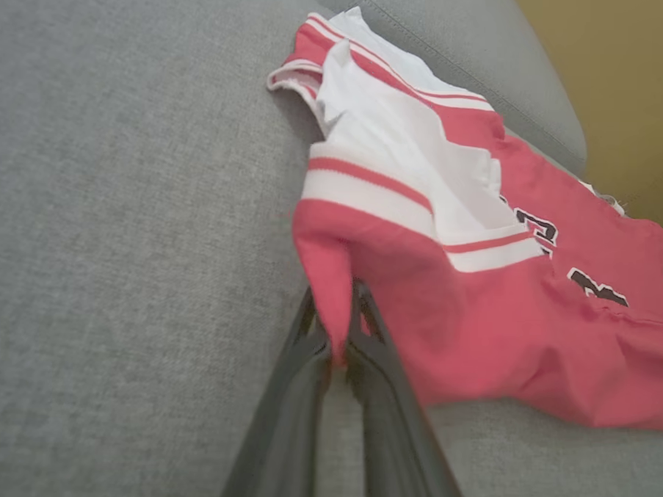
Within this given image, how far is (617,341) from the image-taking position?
19.2 centimetres

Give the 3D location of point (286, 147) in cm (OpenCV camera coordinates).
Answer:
(-2.0, -4.5, 16.1)

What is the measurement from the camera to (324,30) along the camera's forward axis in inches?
8.57

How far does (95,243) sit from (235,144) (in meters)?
0.066

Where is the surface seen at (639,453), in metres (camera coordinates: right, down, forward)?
(0.175, 0.116, 0.188)

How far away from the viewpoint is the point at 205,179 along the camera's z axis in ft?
0.433

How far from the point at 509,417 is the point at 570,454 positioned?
43mm

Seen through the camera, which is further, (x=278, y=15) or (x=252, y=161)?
(x=278, y=15)

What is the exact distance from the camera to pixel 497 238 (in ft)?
0.548

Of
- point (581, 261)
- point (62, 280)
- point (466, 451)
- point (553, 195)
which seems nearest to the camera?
point (62, 280)

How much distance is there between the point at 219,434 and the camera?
97 millimetres

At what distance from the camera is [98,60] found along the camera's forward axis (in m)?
0.135

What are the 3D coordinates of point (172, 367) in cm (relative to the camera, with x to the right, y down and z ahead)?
(-4.4, 3.3, 9.9)

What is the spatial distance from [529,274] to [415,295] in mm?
88

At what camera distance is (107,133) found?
0.122 metres

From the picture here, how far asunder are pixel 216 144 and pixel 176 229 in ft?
0.140

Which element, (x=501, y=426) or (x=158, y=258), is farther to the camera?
(x=501, y=426)

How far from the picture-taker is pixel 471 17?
54.6 centimetres

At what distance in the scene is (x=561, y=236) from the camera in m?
0.252

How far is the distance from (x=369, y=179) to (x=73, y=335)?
8.8cm

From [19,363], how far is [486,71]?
1.988 ft

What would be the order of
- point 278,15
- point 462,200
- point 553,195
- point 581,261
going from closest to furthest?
point 462,200 → point 278,15 → point 581,261 → point 553,195

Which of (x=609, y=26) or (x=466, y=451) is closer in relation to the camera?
(x=466, y=451)
